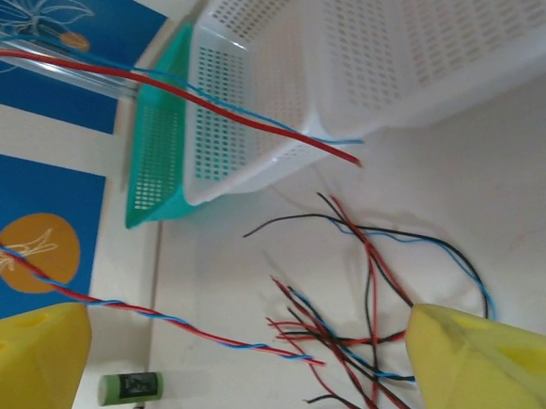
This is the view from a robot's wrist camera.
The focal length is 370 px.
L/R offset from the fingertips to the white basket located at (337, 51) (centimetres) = 8.7 to the right
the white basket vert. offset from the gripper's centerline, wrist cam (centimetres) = 3.2 up
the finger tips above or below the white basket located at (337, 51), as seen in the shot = below
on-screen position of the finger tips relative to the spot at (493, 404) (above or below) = above
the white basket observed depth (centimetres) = 35.8
